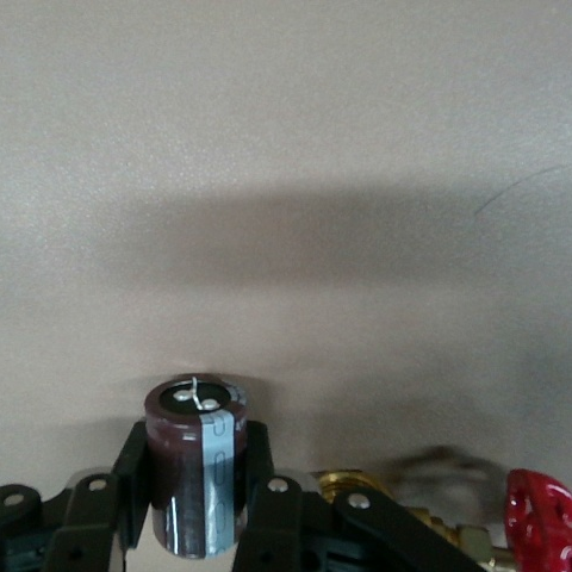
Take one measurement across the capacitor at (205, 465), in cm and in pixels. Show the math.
Actual size ≈ 2.7 cm
Endpoints: (153, 469), (244, 463)
Apparent size = sqrt((244 - 153)^2 + (469 - 463)^2) = 91 px
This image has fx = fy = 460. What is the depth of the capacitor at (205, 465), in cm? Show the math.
Distance from the camera = focal length * actual size / apparent size = 460 * 2.7 / 91 = 13.6 cm
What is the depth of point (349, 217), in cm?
14.4
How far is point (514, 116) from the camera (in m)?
0.136
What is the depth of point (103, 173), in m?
0.148
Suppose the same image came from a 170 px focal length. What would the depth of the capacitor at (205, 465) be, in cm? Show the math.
Distance from the camera = focal length * actual size / apparent size = 170 * 2.7 / 91 = 5.0 cm
